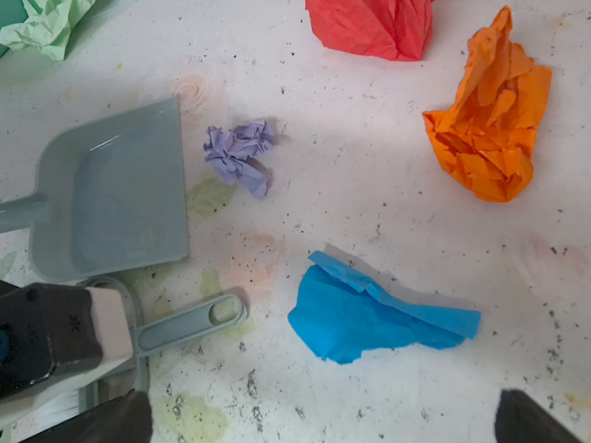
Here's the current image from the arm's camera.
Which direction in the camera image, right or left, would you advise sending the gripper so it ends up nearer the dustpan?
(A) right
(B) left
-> B
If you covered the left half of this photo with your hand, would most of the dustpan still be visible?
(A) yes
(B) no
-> B
